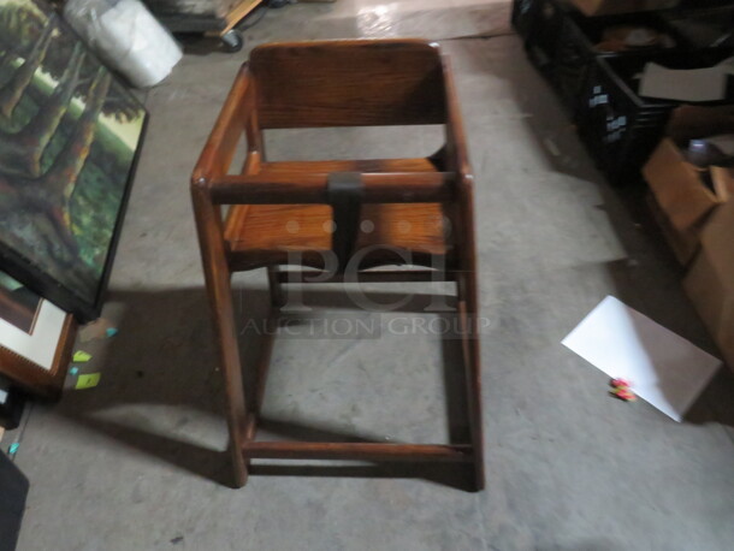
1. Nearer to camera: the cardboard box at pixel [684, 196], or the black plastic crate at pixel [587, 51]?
The cardboard box is closest.
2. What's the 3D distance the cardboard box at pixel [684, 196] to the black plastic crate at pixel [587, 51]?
It's about 0.58 m.
